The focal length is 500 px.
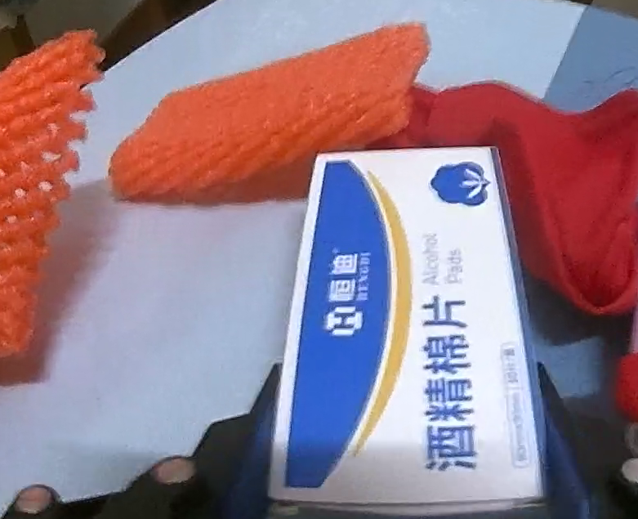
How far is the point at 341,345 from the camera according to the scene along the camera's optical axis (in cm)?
10.8

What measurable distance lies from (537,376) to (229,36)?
28.8 centimetres

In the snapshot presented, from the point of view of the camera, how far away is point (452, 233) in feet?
0.396

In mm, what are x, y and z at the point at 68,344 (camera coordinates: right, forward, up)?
(-91, 162, -30)

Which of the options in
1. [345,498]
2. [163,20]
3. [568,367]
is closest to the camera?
[345,498]

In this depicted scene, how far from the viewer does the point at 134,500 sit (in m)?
0.072

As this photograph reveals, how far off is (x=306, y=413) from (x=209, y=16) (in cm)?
33.0

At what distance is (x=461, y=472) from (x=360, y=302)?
0.145ft

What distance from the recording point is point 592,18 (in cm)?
24.7

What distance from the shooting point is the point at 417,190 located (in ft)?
0.433

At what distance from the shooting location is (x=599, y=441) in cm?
7.7

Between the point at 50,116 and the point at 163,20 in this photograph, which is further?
the point at 163,20

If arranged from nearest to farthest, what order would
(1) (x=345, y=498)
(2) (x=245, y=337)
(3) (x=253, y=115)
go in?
(1) (x=345, y=498), (2) (x=245, y=337), (3) (x=253, y=115)

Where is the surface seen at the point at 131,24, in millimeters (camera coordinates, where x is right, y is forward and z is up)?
(-663, 1481, 773)

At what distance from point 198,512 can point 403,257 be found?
74 mm

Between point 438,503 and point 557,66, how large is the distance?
0.721 feet

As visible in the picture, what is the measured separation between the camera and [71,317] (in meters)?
0.170

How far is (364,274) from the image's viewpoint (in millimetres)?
118

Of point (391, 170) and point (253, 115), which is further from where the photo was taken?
point (253, 115)

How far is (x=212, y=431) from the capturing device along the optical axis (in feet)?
0.307

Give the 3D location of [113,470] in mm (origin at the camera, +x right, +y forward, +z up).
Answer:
(-63, 129, -61)

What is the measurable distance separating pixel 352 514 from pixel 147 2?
6.176 feet

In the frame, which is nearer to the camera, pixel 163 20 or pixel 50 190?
pixel 50 190
